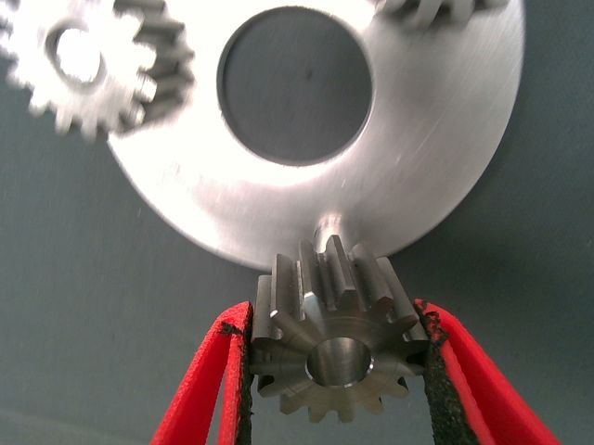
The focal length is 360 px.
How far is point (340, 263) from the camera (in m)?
0.085
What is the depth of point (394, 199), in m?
0.135
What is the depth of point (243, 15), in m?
0.112
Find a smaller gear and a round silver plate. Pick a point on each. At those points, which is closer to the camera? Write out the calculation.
Smaller gear: pixel (339, 334), depth ≈ 8.0 cm
Round silver plate: pixel (446, 81), depth ≈ 11.5 cm
Depths: 8.0 < 11.5
Answer: smaller gear
